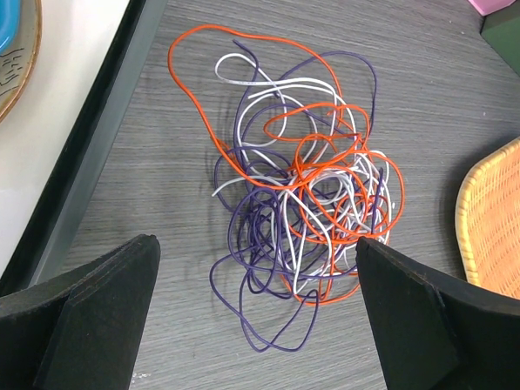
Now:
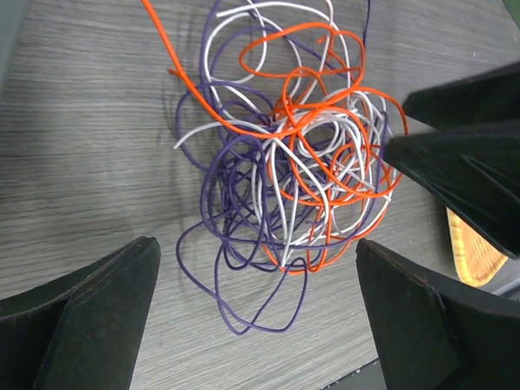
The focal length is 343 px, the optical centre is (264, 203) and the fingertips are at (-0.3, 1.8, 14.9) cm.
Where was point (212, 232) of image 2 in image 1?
[239, 262]
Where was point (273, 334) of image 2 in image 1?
[291, 358]
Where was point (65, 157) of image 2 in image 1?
[133, 201]
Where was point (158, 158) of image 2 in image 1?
[199, 203]
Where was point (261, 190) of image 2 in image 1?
[280, 230]
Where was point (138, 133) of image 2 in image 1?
[186, 184]
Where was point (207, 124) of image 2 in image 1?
[238, 178]
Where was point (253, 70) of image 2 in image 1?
[275, 136]
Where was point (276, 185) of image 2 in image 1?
[287, 225]
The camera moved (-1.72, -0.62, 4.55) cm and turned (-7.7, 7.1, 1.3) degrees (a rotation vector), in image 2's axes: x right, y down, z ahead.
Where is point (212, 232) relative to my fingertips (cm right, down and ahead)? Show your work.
In image 1: (239, 262)
Lens distortion: small
With the camera's turn undone = (239, 262) rotated by (7.7, -7.1, -1.3) degrees = (197, 217)
Disparity in x = 197 - 212 = -15 px
Pixels from centre = 197 - 264 = -67 px
Depth = (focal length * move right - pixels from centre * move ahead) / disparity = (343 * (-1.72) - (-67) * 4.55) / (-15) = (-589.96 - (-304.85)) / (-15) = -285.11 / (-15) = 19.0 cm
Right of the camera = (x - centre x) * depth / focal length = (212 - 264) * 19.0 / 343 = -2.9 cm
Down from the camera = (y - centre y) * depth / focal length = (232 - 203) * 19.0 / 343 = 1.6 cm
Offset = (right, down, depth) - fingertips = (-2.9, 1.6, 19.0) - (-0.3, 1.8, 14.9) = (-2.6, -0.2, 4.1) cm
Is that point where the fingertips would close? no
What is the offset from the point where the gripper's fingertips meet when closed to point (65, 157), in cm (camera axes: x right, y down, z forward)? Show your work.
In image 1: (133, 201)
Lens distortion: small, but the point shifts too little to triangulate reliably
Depth by eye ≈ 15.7 cm
Right of the camera = (x - centre x) * depth / focal length = (65 - 264) * 15.7 / 343 = -9.1 cm
Down from the camera = (y - centre y) * depth / focal length = (157 - 203) * 15.7 / 343 = -2.1 cm
Offset = (right, down, depth) - fingertips = (-9.1, -2.1, 15.7) - (-0.3, 1.8, 14.9) = (-8.8, -3.9, 0.8) cm
Is that point where the fingertips would close? no
